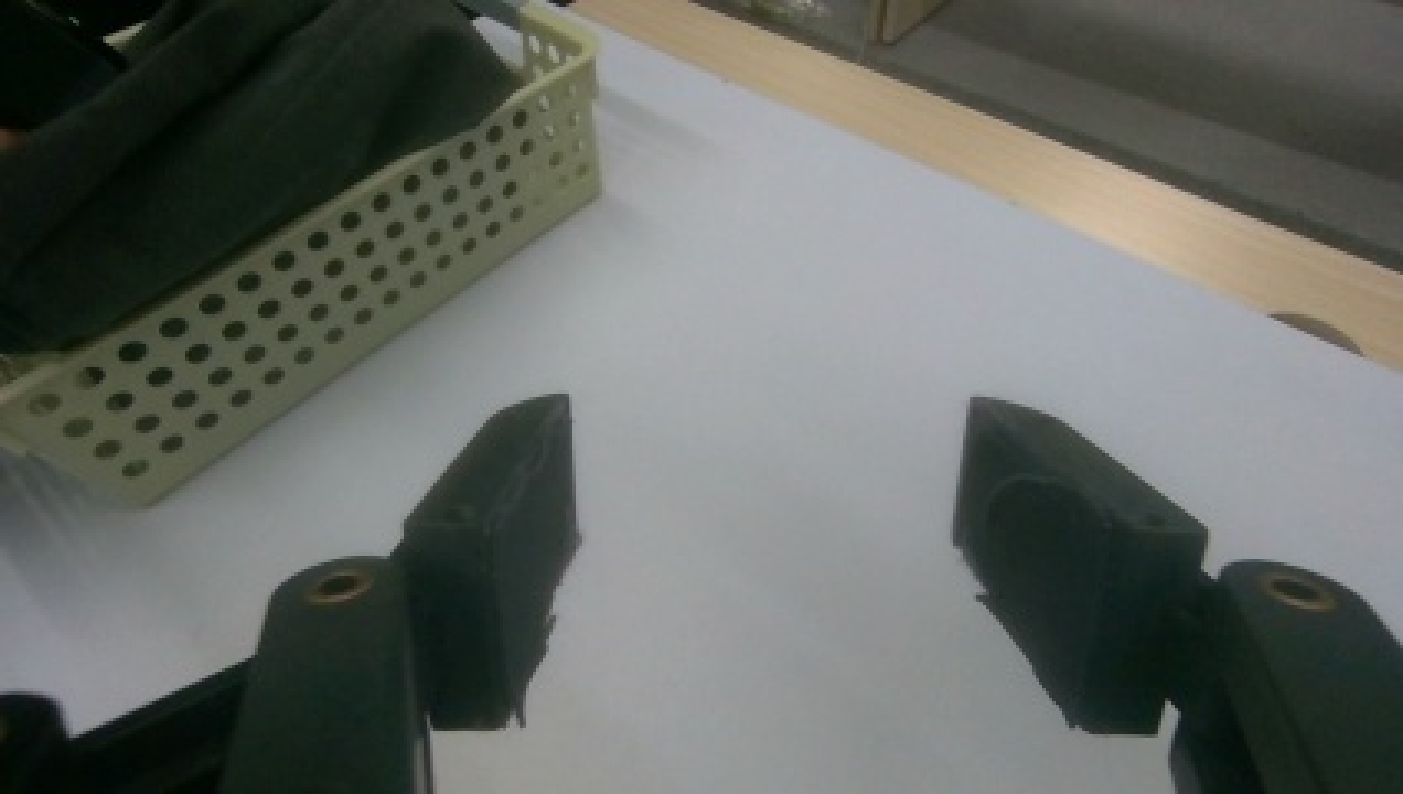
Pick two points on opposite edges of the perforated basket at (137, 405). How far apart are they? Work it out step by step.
Physical size ≈ 26.9 cm
Opposite edges: (55, 462), (593, 78)
Size in the image = √((593 - 55)² + (462 - 78)²) = 661 px
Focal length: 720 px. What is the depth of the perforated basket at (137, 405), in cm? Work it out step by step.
Distance from the camera = focal length · physical size / size in the image = 720 · 26.9 / 661 = 29.3 cm
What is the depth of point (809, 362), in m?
0.328
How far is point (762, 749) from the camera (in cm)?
23.5
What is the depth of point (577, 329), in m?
0.345
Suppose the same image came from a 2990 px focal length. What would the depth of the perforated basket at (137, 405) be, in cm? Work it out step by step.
Distance from the camera = focal length · physical size / size in the image = 2990 · 26.9 / 661 = 121.7 cm
